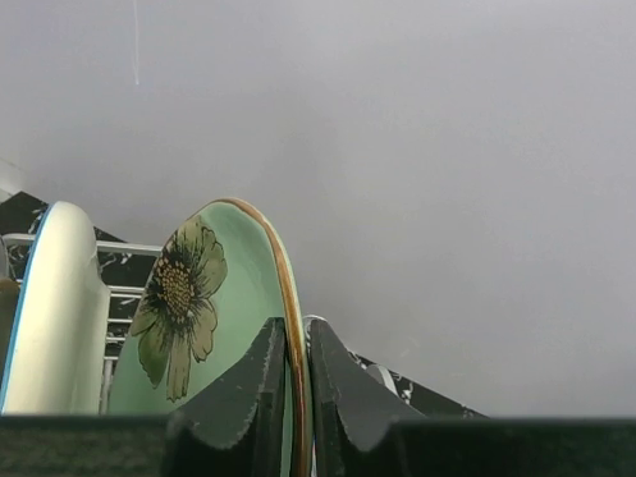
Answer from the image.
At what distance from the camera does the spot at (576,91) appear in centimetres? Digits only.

41.6

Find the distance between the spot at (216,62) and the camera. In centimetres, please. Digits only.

48.9

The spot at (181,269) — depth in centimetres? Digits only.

22.5

